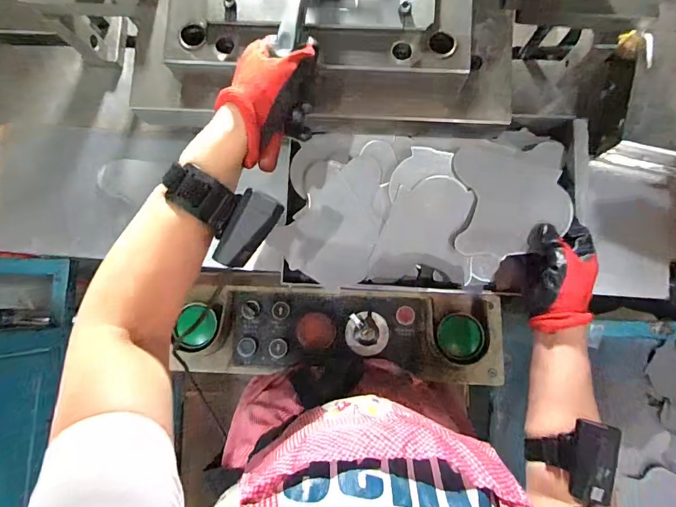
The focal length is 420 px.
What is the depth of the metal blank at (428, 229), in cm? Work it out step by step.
Edges: (452, 177), (452, 281)
Actual size ≈ 12.9 cm
Size in pixels = 281 − 177 = 104 px
Depth = focal length × actual size ÷ size in pixels = 420 × 12.9 ÷ 104 = 52.1 cm
